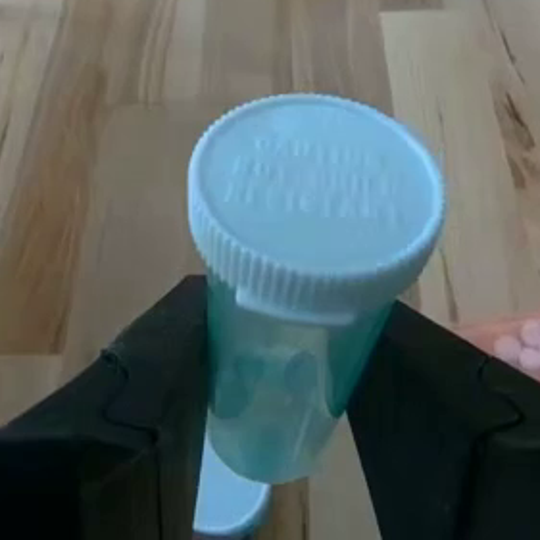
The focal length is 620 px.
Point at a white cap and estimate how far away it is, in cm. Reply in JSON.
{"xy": [314, 177], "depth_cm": 6.6}
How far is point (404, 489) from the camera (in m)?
0.077
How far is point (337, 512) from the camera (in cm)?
19.6
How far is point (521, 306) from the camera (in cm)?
22.6
